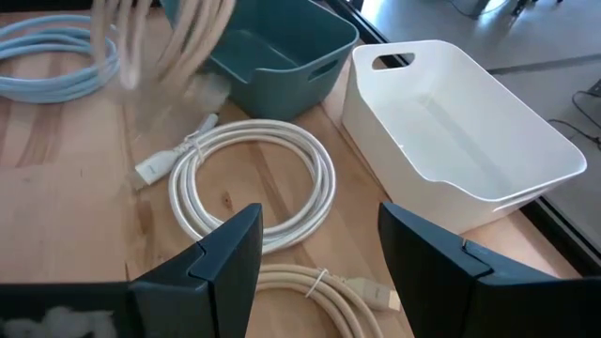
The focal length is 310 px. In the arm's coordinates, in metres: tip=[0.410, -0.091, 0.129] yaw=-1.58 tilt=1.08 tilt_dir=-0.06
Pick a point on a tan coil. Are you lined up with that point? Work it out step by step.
Tan coil: at (329, 285)
Where the gripper would land if it went straight down: (294, 327)
Gap right in the image ~ 0.024 m
Gap up in the image ~ 0.026 m
Image right, in the arm's axes = (cos(yaw), sin(yaw)) = (cos(-1.58), sin(-1.58)) = (-0.009, -1.000)
Image up, in the arm's axes = (-sin(yaw), cos(yaw)) = (1.000, -0.009)
Move = gap right * image right + gap up * image up = 0.024 * (-0.009, -1.000) + 0.026 * (1.000, -0.009) = (0.026, -0.024) m
Goal = tip + move = (0.410, -0.091) + (0.026, -0.024) = (0.436, -0.115) m
Distance to move = sqrt(0.026**2 + (-0.024)**2) = 0.035 m
Lined up (within 0.02 m)? 0.035 >= 0.02, so no
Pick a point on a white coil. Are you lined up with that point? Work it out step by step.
White coil: at (254, 183)
Where the gripper would land if it went straight down: (294, 327)
Gap right in the image ~ -0.039 m
Gap up in the image ~ 0.120 m
Image right, in the arm's axes = (cos(yaw), sin(yaw)) = (cos(-1.58), sin(-1.58)) = (-0.009, -1.000)
Image up, in the arm's axes = (-sin(yaw), cos(yaw)) = (1.000, -0.009)
Move = gap right * image right + gap up * image up = -0.039 * (-0.009, -1.000) + 0.120 * (1.000, -0.009) = (0.120, 0.038) m
Goal = tip + move = (0.410, -0.091) + (0.120, 0.038) = (0.530, -0.053) m
Distance to move = sqrt(0.120**2 + 0.038**2) = 0.126 m
Lined up (within 0.02 m)? 0.126 >= 0.02, so no
